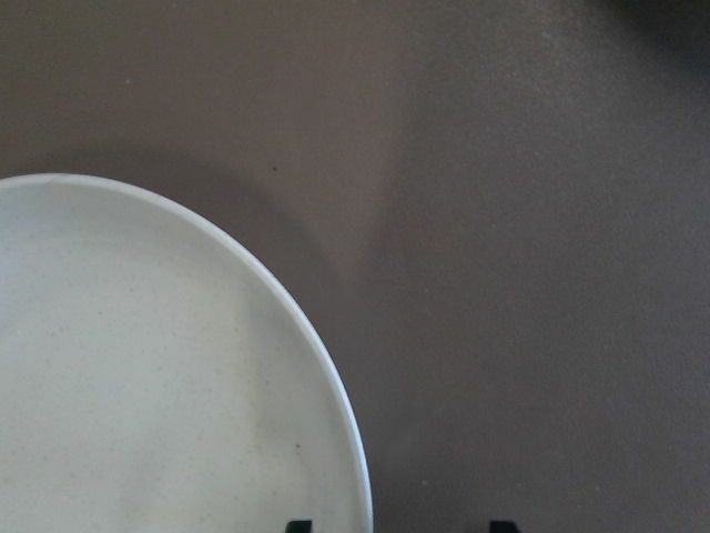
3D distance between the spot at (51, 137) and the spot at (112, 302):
6 centimeters
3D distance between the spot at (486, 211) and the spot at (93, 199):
13 centimeters
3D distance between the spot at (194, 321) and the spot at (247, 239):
3 centimeters
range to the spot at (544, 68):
16 centimeters
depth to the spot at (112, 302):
18 centimeters
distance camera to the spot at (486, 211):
16 centimeters
